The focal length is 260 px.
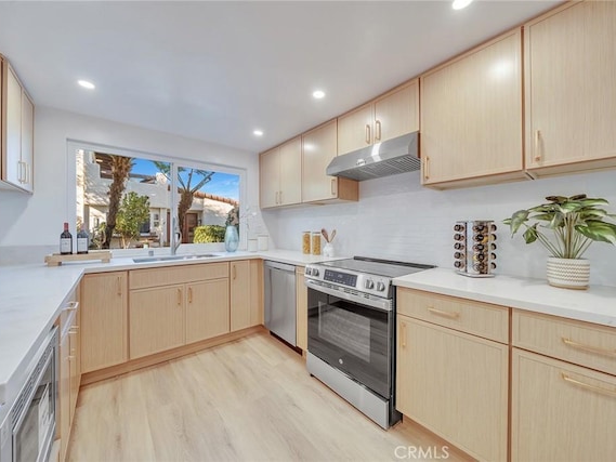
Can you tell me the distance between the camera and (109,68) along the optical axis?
1736 millimetres

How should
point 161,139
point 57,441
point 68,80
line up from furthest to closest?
point 161,139 → point 68,80 → point 57,441

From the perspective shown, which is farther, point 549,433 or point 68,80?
point 68,80

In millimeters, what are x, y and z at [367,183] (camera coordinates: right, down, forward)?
(591, -469, 2549)

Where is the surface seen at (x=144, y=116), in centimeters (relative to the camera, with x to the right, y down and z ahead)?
(-152, -107, 246)

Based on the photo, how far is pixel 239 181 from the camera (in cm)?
354

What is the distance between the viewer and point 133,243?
2.79 m

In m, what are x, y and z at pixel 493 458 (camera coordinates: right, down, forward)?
(0.86, 1.05, 1.18)

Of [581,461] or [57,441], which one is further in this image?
[57,441]

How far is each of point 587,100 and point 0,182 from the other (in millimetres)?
3331

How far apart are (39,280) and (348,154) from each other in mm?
2232

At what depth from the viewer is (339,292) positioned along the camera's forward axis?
1.88m

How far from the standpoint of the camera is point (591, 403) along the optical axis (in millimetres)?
945

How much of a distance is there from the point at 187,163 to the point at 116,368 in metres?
2.15

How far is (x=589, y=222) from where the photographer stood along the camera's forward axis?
1173mm

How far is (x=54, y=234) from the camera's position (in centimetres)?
232

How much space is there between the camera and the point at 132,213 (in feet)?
9.16

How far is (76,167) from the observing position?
2.46 metres

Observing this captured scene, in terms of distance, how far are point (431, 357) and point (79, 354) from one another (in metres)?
2.33

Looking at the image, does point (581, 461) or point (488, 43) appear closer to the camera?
point (581, 461)

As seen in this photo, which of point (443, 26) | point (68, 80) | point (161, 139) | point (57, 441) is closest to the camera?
point (57, 441)

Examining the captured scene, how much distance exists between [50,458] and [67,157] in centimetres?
238

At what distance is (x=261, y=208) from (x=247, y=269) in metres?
1.05
